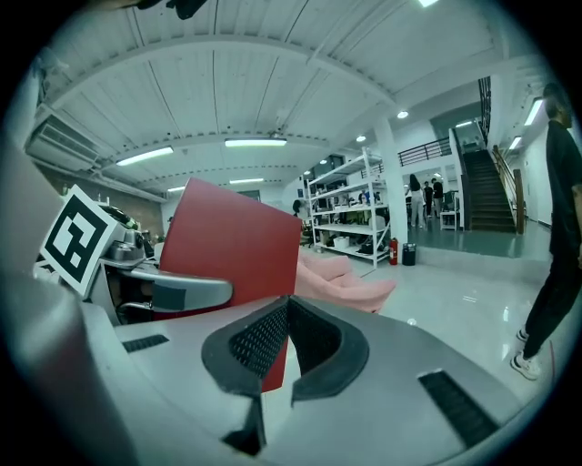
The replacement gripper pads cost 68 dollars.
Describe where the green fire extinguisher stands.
It's red, not green; near the white shelves
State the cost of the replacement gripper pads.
68 dollars
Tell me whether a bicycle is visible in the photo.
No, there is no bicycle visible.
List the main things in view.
Gripper, red panel, shelves, marker, stairs, people
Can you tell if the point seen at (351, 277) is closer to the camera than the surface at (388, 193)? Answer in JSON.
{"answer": true}
